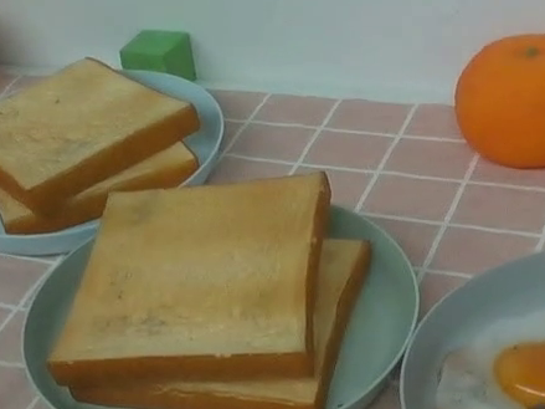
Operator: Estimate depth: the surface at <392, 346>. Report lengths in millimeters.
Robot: roughly 507 millimeters
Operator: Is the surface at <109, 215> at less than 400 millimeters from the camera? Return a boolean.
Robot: false
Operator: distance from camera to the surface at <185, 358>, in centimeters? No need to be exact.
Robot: roughly 47 centimeters
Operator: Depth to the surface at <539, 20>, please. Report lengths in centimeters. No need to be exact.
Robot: roughly 64 centimeters
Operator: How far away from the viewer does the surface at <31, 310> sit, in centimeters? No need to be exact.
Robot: roughly 54 centimeters
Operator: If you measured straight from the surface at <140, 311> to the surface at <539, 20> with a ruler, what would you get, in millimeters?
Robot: roughly 289 millimeters
